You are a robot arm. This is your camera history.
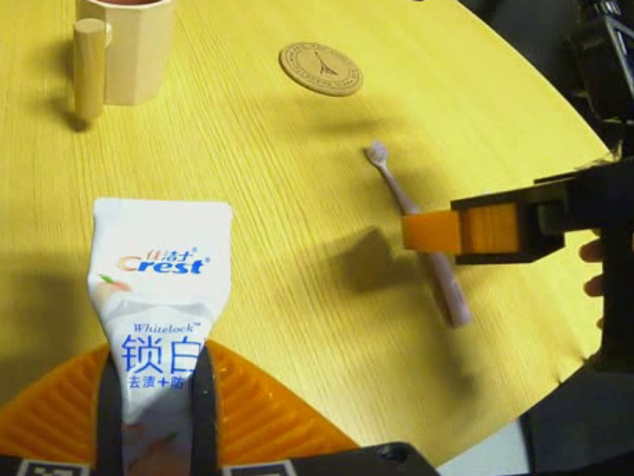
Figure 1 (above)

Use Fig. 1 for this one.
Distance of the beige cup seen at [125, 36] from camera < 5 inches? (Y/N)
N
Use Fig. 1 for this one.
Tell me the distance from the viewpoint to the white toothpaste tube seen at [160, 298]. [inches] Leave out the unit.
5.1
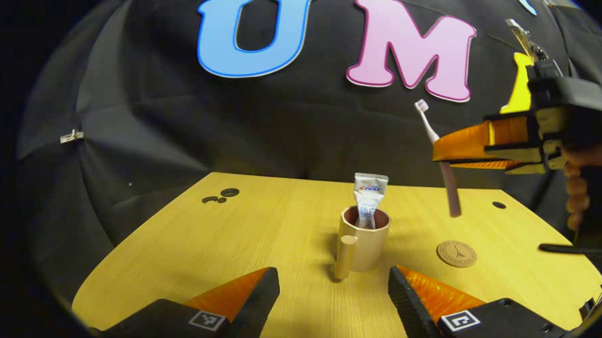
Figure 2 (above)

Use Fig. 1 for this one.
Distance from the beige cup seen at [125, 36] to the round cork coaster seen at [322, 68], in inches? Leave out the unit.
8.6
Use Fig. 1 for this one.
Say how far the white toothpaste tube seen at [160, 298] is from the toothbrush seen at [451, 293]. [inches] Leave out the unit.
9.1
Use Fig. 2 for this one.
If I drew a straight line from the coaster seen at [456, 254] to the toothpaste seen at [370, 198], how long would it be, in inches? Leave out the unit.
9.3
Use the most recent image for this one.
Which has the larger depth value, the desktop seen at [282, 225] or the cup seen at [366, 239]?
desktop
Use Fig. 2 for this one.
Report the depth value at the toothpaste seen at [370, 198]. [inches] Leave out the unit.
10.8
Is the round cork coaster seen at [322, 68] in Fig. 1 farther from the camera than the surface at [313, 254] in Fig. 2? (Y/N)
Y
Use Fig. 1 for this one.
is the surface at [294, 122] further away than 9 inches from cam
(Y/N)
Y
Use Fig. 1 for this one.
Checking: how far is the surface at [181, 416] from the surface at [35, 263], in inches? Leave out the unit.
6.4
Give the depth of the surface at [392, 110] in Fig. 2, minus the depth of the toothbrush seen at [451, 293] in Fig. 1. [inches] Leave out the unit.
6.8
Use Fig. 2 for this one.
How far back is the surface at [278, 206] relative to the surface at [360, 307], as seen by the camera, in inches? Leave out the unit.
10.4
